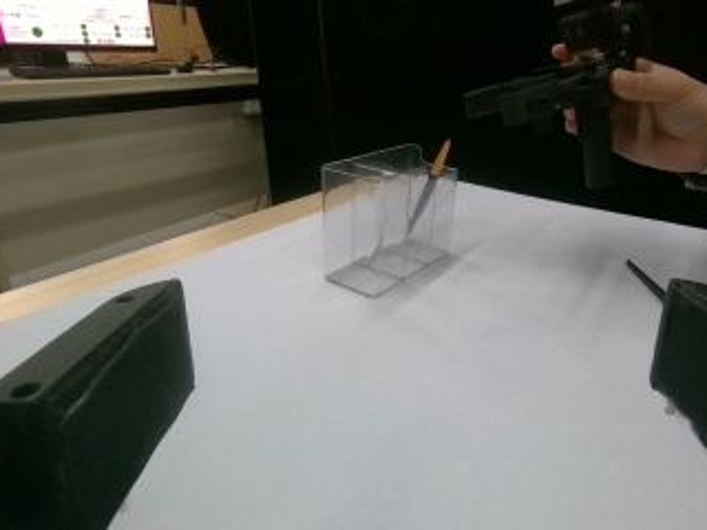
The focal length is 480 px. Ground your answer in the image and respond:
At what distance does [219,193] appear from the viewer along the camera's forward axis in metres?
1.842

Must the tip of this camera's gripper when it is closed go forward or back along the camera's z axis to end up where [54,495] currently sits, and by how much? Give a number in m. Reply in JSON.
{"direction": "back", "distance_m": 0.055}

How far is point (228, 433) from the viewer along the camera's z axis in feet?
0.816

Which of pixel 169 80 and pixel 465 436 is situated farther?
pixel 169 80

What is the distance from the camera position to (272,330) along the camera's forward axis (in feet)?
1.114

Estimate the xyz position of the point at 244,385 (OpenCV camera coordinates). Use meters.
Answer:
(-0.064, 0.071, 0.284)

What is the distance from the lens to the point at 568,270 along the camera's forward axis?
43.6 cm

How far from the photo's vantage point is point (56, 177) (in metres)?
1.370

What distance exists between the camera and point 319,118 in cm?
155.7

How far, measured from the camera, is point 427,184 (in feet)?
1.282

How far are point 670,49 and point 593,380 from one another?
2.849 ft

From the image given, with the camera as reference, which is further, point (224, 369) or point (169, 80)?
point (169, 80)

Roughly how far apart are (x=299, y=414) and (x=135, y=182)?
150.7 cm

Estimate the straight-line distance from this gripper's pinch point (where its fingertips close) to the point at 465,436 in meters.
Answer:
0.166

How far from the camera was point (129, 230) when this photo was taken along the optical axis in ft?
5.219

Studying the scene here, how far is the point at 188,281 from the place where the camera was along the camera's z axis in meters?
0.407

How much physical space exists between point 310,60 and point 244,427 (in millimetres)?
1406

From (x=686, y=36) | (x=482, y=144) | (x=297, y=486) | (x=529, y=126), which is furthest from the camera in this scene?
(x=482, y=144)

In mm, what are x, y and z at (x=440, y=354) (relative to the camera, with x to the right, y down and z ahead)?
(58, 59, 315)

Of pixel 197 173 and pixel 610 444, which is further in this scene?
pixel 197 173

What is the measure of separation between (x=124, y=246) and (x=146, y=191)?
0.643 ft

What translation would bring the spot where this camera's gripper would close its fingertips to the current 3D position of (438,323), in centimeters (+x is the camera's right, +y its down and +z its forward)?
(4.8, 3.7, 23.8)

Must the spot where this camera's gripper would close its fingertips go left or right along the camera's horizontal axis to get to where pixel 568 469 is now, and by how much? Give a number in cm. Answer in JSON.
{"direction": "right", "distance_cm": 9.0}

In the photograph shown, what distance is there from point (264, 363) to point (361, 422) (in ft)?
0.266

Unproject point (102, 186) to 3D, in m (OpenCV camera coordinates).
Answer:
(-0.766, -0.240, 1.482)

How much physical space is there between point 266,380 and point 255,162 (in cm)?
176.1

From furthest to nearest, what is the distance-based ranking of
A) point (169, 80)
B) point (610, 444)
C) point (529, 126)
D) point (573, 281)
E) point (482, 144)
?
1. point (169, 80)
2. point (482, 144)
3. point (529, 126)
4. point (573, 281)
5. point (610, 444)
